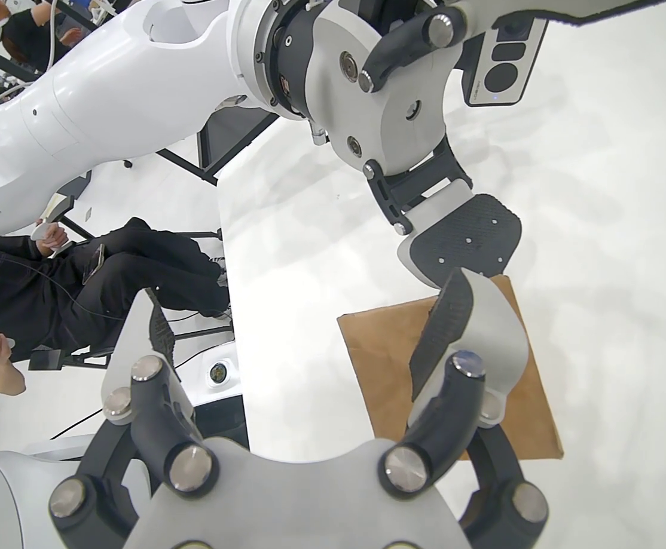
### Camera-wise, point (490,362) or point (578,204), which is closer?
point (490,362)

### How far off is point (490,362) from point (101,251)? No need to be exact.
97 centimetres

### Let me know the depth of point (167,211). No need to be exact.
152 centimetres

